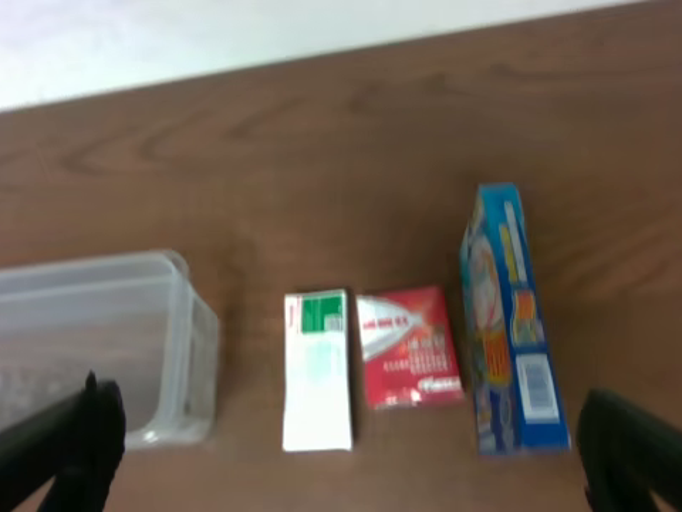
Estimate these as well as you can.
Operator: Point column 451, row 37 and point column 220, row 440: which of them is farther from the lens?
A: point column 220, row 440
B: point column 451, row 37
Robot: B
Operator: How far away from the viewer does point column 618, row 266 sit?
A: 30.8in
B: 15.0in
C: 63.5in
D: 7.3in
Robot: B
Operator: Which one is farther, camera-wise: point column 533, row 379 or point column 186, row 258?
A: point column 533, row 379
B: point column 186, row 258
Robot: B
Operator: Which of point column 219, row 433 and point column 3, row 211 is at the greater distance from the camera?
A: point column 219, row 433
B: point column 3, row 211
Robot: B
